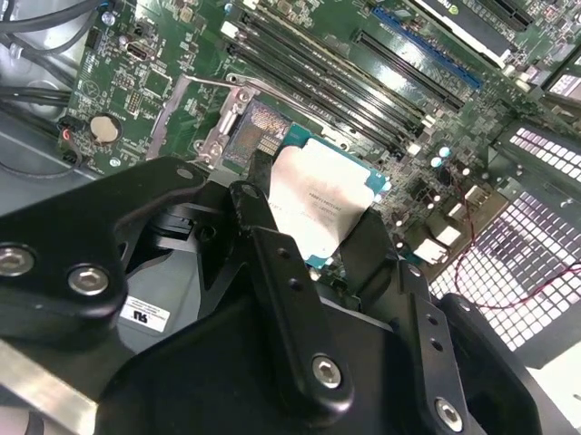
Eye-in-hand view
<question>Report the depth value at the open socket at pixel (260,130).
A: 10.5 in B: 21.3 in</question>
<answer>A</answer>
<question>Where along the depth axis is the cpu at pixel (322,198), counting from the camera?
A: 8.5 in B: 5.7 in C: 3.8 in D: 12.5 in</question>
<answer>B</answer>
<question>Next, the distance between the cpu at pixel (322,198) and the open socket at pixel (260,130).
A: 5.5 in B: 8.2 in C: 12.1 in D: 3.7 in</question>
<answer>A</answer>
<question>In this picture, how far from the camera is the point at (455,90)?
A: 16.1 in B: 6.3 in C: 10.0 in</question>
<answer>C</answer>
